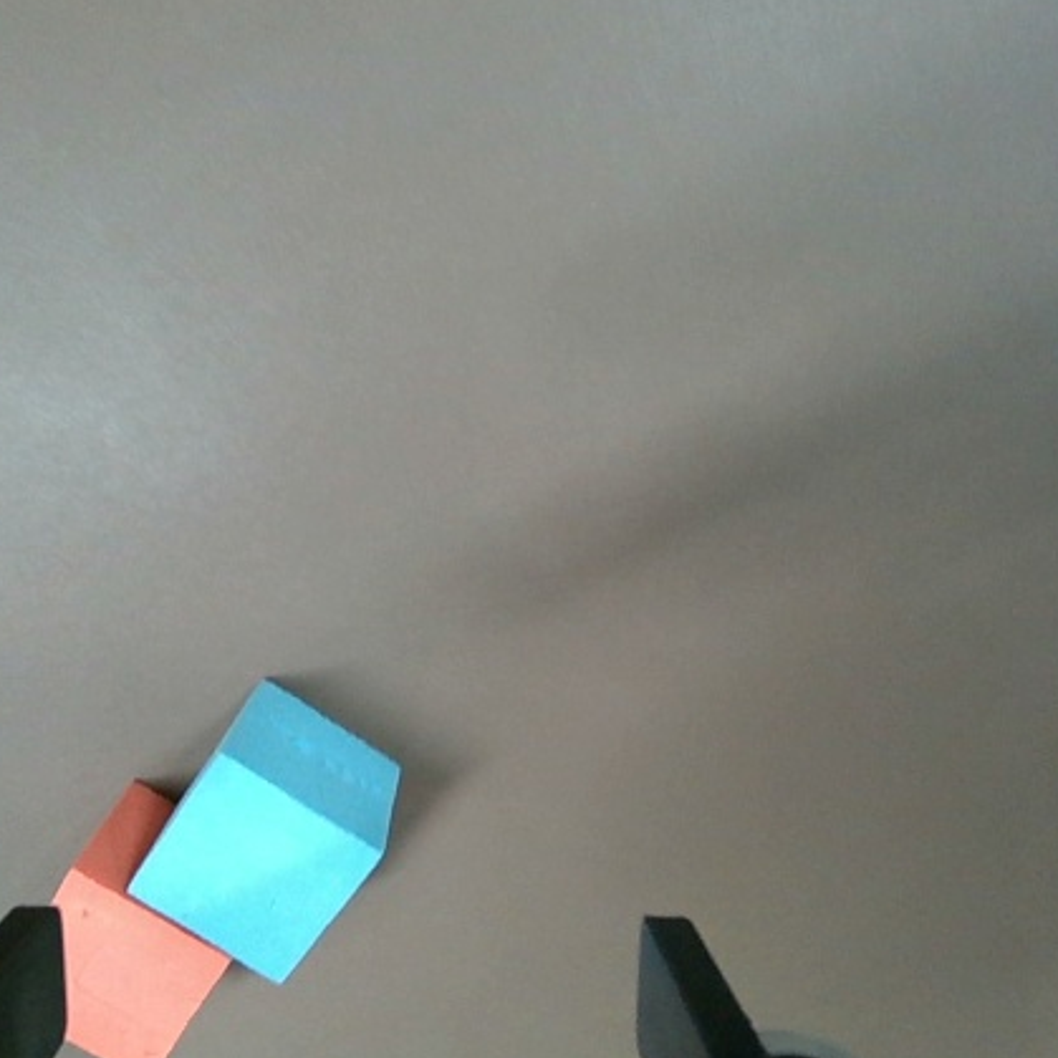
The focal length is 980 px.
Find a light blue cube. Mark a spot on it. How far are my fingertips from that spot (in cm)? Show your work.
Where the fingertips would meet: at (353, 966), depth ≈ 16.4 cm
Light blue cube: at (268, 829), depth ≈ 29.9 cm
Ahead = object depth − fingertip depth = 29.9 − 16.4 = 13.5 cm
Right of the fingertips ≈ -3.4 cm
Down from the fingertips ≈ 0.9 cm
Total distance = √(ahead² + right² + down²) = √(13.5² + (-3.4)² + 0.9²) = 14.0 cm
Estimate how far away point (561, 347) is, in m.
0.309
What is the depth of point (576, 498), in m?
0.323
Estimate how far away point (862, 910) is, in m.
0.361
